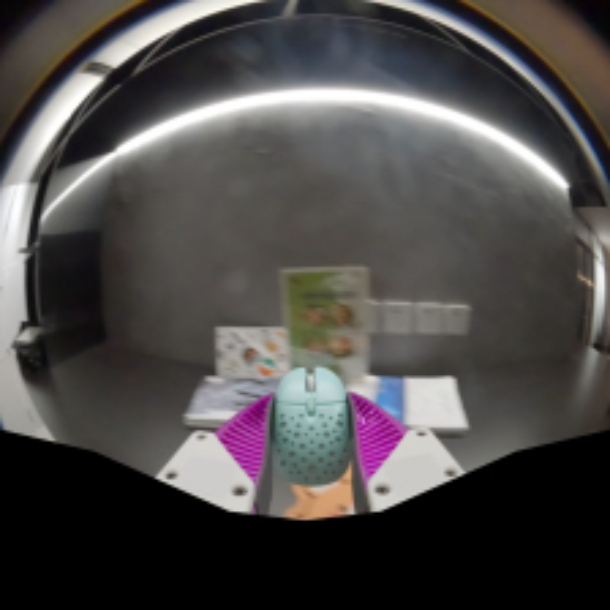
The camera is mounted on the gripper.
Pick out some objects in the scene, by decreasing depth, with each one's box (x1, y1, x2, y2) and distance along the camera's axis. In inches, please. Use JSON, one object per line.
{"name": "white illustrated card", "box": [215, 327, 289, 379], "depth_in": 26.4}
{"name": "white wall socket", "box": [365, 300, 381, 332], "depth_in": 25.9}
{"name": "white wall socket", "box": [381, 302, 414, 335], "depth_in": 25.6}
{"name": "white wall socket", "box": [414, 302, 444, 335], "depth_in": 25.2}
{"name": "white wall socket", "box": [444, 305, 471, 335], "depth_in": 24.7}
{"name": "green picture book", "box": [280, 267, 370, 381], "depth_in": 23.6}

